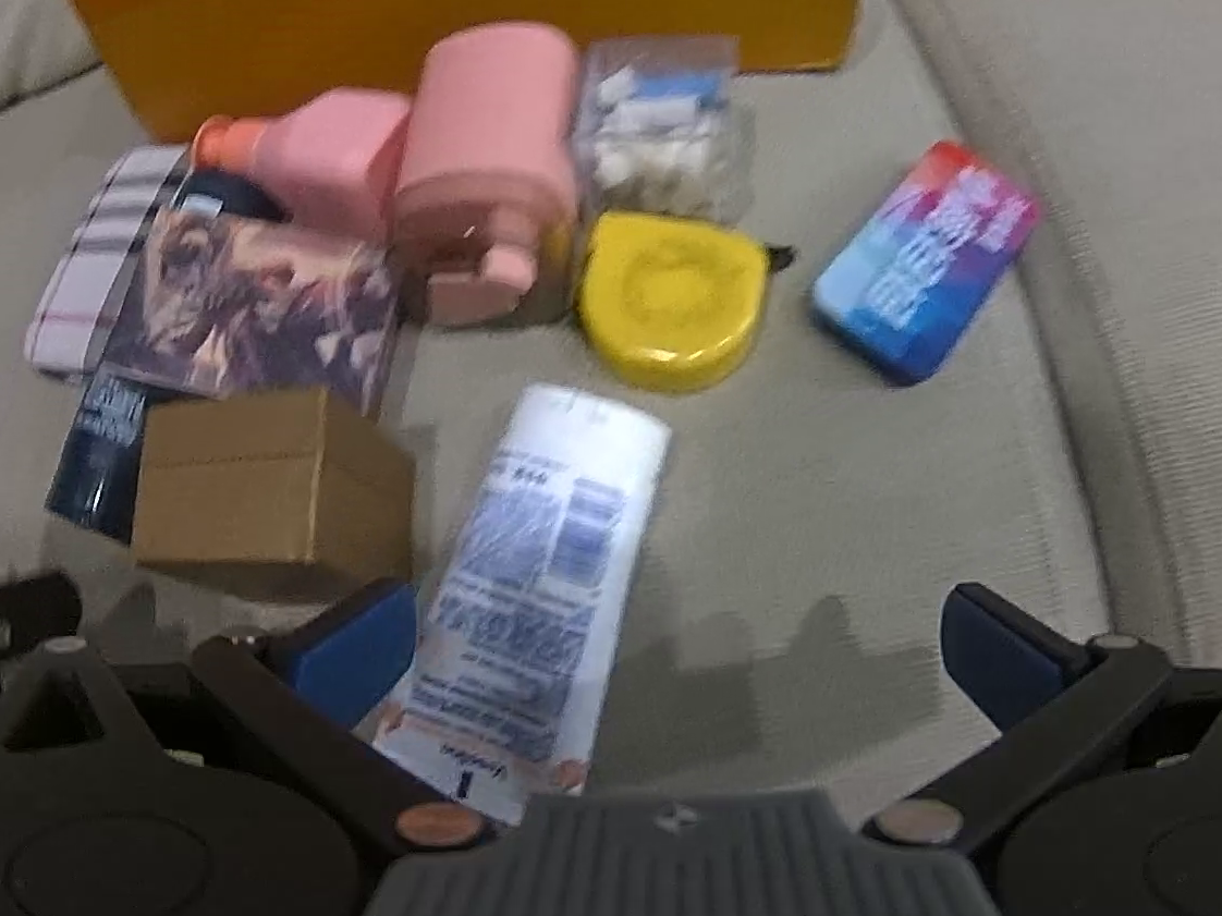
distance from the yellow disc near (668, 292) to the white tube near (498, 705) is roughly 12.0cm
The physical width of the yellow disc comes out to 5.1cm.
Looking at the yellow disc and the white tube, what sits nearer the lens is the white tube.
